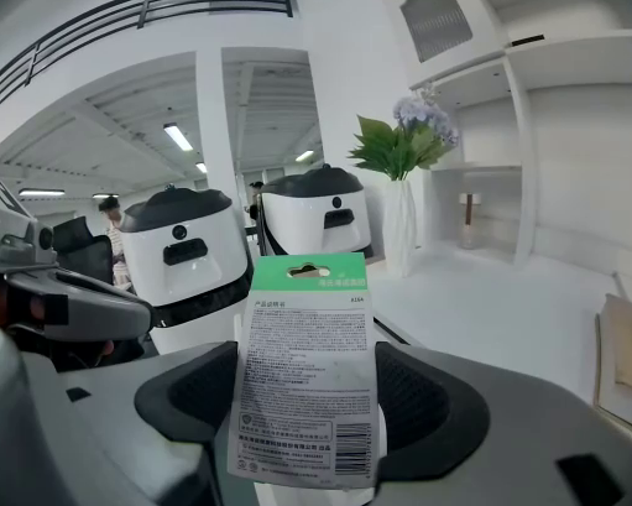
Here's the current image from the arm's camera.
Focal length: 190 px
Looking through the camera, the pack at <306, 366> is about 8 cm away.
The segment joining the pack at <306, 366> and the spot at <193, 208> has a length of 73 cm.
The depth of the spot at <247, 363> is 8 cm.
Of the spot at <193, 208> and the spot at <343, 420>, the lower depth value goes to the spot at <343, 420>.
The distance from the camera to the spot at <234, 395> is 7 cm.
